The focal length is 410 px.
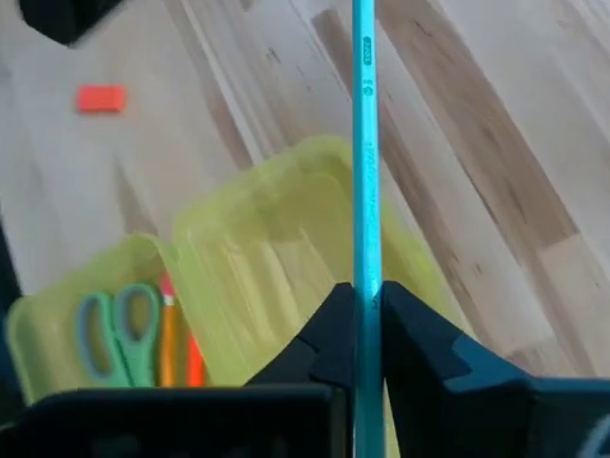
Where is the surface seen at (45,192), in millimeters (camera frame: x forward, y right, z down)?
(374, -227, -32)

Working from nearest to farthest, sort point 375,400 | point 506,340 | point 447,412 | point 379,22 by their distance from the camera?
point 447,412, point 375,400, point 506,340, point 379,22

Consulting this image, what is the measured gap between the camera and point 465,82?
0.285 m

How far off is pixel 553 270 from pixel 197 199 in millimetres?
259

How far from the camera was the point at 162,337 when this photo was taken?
317 mm

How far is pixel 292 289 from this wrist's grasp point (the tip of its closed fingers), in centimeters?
19.3

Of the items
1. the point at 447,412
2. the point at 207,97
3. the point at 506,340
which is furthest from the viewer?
the point at 207,97

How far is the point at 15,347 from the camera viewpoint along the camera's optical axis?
0.313 metres

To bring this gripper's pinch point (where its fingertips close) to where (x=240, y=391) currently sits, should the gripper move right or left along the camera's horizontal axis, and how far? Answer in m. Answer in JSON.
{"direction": "left", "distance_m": 0.023}

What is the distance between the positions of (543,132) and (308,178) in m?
0.164

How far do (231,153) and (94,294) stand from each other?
15.5 centimetres

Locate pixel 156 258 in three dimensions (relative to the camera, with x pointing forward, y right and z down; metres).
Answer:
(0.329, -0.115, 0.023)

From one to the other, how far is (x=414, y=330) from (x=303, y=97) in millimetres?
271

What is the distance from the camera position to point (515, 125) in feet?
0.893

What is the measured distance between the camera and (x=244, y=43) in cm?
33.9

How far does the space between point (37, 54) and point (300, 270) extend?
1.087 ft

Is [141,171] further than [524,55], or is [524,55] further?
[141,171]

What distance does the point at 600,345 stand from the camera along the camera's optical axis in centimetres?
24.0

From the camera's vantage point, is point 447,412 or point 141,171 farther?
point 141,171

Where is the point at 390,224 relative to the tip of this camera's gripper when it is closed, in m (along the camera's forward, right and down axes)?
(0.177, 0.043, -0.022)

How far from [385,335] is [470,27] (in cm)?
28.3

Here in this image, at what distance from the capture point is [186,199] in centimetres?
33.3

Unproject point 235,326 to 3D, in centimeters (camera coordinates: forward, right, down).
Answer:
(30.4, -5.0, 7.1)

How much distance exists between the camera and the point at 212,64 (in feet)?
1.131

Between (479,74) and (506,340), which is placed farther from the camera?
(479,74)

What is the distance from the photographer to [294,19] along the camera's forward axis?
12.99 inches

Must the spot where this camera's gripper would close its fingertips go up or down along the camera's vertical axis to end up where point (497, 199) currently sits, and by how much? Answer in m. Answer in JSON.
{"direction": "up", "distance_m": 0.039}
